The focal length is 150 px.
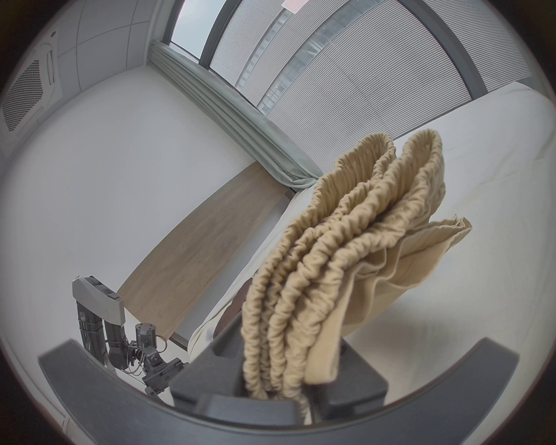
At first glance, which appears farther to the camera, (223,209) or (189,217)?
(223,209)

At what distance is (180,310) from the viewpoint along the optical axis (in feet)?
2.27

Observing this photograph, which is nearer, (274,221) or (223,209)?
(223,209)

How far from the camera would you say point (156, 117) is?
921mm

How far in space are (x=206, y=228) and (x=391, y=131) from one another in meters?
1.39

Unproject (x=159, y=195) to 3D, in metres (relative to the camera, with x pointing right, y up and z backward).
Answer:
(-0.792, 0.183, -0.839)

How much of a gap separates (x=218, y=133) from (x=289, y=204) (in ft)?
3.01

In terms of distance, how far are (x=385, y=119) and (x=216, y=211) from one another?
1.29m

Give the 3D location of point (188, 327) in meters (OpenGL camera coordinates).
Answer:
(-0.512, -0.604, -0.685)

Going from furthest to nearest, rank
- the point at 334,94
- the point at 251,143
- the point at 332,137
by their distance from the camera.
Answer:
the point at 251,143 > the point at 332,137 > the point at 334,94

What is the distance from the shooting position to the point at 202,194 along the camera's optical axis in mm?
996

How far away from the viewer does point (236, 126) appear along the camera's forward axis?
1083 millimetres

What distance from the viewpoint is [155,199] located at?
82.3 cm

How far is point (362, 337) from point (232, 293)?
68.6 centimetres

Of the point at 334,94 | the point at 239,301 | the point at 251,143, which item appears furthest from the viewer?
the point at 251,143

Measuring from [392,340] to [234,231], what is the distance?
3.202ft

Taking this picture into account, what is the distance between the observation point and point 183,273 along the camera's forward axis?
76.8cm

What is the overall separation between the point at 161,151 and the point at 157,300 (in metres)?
1.04

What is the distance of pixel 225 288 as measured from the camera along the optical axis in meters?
0.86

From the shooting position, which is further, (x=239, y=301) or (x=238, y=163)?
(x=238, y=163)

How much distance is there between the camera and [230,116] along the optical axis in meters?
1.05

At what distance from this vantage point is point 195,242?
2.798 ft

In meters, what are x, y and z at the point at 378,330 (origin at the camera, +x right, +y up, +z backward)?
(0.155, -0.163, -0.170)
